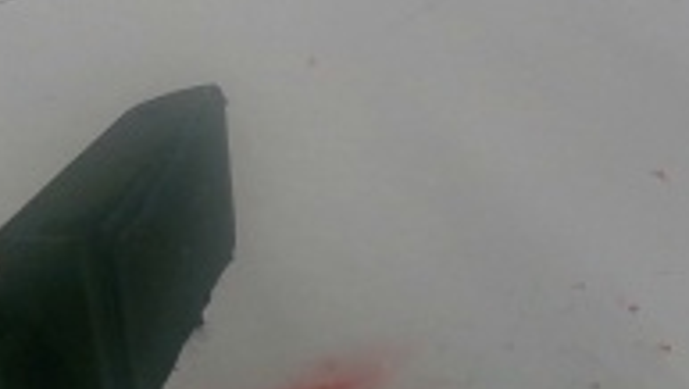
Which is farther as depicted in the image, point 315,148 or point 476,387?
point 315,148

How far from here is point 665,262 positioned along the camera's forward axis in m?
0.193

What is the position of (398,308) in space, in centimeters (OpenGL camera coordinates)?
(1.2, -2.5, -17.3)

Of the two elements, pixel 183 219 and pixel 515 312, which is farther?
pixel 515 312

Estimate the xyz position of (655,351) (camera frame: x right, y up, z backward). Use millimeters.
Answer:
(73, -37, -178)

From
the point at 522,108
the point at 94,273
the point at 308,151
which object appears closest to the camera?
the point at 94,273

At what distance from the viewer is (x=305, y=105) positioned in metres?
0.200

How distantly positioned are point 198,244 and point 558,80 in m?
0.161

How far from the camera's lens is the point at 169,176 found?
3.10 inches

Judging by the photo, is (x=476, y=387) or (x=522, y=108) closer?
(x=476, y=387)

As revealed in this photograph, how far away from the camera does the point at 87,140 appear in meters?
0.182

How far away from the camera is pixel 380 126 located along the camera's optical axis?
200 millimetres

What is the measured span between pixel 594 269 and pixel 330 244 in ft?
0.214

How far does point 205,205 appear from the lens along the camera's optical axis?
9.0 cm

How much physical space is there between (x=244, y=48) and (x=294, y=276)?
6.7 cm

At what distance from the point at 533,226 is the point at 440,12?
0.247 feet

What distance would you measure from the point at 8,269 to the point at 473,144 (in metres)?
0.150

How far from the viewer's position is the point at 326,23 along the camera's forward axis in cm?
21.7

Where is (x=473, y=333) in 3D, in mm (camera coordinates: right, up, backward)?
(29, -30, -173)

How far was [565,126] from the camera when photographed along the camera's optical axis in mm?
213

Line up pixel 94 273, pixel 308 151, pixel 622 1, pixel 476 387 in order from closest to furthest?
pixel 94 273 → pixel 476 387 → pixel 308 151 → pixel 622 1

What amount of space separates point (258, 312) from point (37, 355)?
3.85 inches

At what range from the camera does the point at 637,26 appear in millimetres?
245
